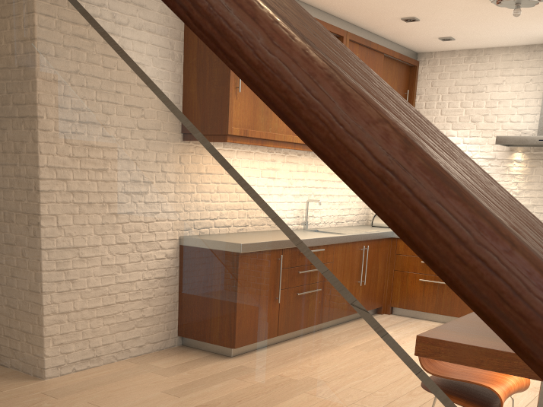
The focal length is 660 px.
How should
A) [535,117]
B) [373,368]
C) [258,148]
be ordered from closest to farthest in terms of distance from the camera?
[373,368]
[258,148]
[535,117]

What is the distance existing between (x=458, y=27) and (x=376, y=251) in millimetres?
2192

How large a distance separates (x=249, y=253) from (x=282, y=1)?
0.16 meters

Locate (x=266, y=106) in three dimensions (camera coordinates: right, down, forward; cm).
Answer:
(-4, -74, 551)

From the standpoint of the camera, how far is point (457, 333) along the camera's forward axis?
2287 millimetres

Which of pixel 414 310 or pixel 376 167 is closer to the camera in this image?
pixel 376 167

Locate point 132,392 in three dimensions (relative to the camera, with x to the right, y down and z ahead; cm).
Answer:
(-11, 15, 53)

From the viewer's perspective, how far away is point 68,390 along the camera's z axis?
0.57m

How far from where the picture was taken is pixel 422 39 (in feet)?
23.3

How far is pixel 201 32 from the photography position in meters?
0.42

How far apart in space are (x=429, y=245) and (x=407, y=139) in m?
0.06

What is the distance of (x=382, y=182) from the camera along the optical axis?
35 cm

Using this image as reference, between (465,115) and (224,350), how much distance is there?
7395 millimetres

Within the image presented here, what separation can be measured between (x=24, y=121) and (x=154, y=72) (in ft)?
15.1

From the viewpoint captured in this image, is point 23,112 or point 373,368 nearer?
point 373,368

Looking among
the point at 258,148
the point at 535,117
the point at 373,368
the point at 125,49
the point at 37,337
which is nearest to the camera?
the point at 373,368

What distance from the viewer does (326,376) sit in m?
0.42

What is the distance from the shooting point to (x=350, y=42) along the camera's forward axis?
21.5 ft

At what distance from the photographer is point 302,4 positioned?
230 inches

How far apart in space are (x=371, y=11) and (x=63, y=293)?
5810mm

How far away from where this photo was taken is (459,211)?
33 cm

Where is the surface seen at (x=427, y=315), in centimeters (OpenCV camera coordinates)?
(167, 119, 709)
